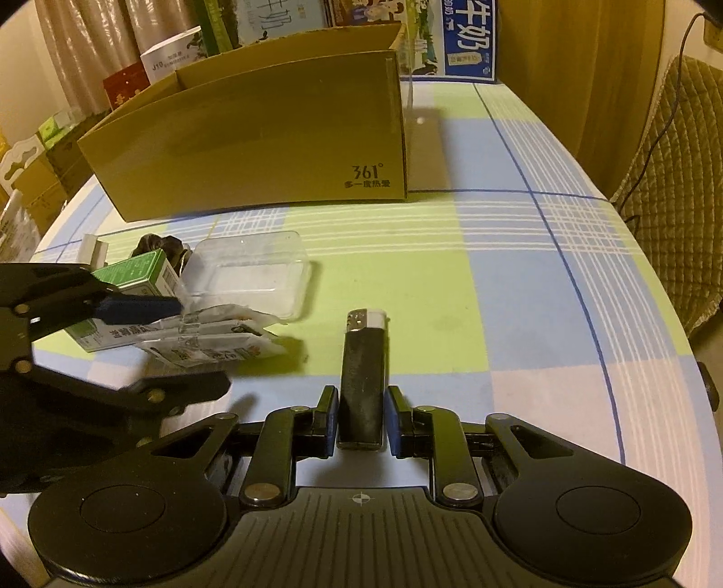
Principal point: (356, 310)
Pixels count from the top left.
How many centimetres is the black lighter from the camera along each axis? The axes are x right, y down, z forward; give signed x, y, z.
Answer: (0.1, 3.0, 15.1)
